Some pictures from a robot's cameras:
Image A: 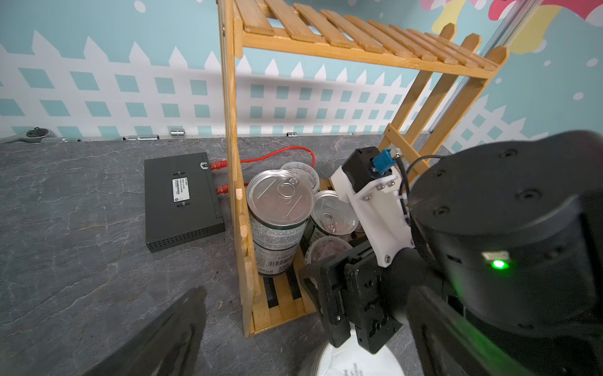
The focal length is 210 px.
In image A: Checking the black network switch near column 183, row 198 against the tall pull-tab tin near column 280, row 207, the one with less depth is the tall pull-tab tin.
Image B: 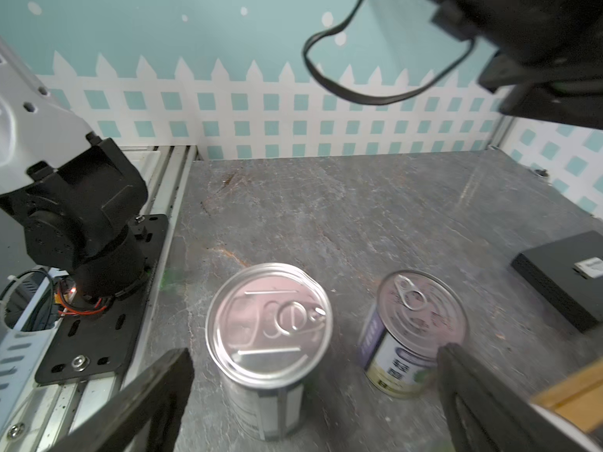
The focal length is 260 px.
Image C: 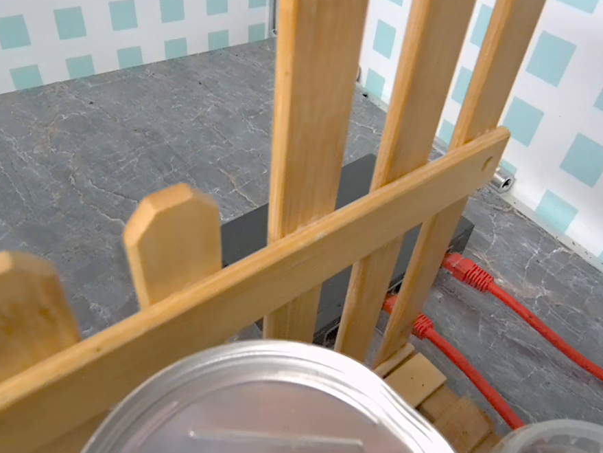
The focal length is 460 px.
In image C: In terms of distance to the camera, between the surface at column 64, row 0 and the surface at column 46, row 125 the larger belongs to the surface at column 64, row 0.
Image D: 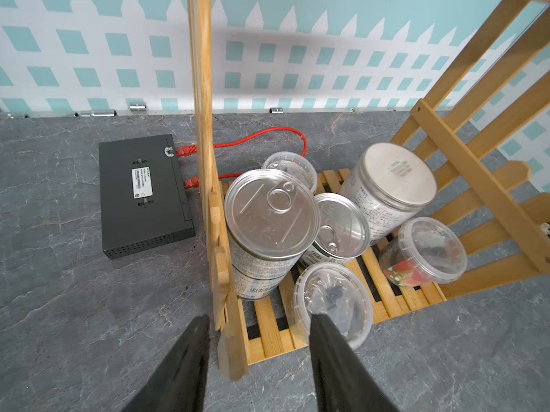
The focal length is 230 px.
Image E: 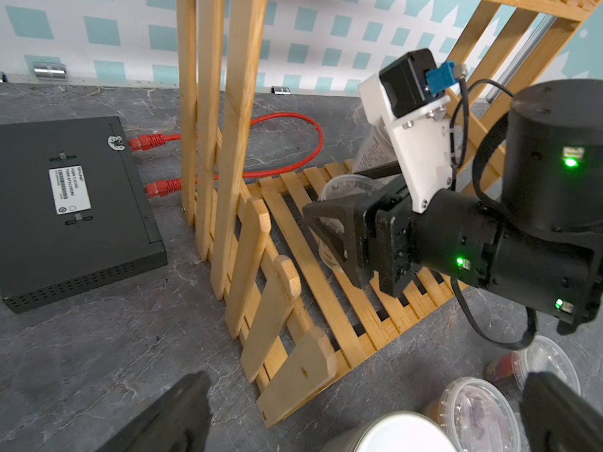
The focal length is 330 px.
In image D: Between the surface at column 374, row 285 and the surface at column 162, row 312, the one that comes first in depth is the surface at column 162, row 312.
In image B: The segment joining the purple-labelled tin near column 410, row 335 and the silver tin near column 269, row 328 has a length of 11.2 cm.
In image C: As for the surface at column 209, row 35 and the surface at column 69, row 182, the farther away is the surface at column 209, row 35.
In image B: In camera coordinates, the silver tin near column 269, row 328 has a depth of 16.1 cm.
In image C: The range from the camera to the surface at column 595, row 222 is 38.7 cm.
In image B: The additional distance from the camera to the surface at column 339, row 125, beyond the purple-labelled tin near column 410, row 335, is 37.0 cm.
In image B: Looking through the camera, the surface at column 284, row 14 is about 42.8 cm away.
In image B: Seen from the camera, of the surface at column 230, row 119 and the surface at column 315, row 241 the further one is the surface at column 230, row 119.
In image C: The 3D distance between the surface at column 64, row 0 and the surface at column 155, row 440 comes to 54.0 cm.
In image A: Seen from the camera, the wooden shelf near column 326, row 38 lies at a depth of 15.7 cm.
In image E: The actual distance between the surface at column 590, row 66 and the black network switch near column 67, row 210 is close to 86.0 cm.
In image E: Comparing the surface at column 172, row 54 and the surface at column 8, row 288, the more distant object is the surface at column 172, row 54.
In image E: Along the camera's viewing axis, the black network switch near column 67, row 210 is 30.5 cm out.
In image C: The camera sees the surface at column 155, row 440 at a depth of 9.0 cm.
